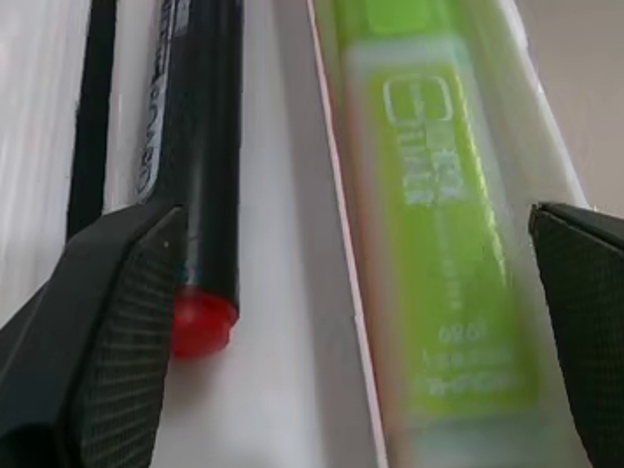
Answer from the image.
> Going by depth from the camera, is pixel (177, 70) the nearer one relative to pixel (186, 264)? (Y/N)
N
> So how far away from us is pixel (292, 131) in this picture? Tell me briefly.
Close to 14.1 cm.
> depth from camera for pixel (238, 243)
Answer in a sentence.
I'd say 13.0 cm.
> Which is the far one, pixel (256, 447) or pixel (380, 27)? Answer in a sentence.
The more distant is pixel (380, 27).
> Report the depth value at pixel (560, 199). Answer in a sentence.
The camera is 12.3 cm from pixel (560, 199).
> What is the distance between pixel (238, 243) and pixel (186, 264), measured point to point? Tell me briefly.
2.1 cm
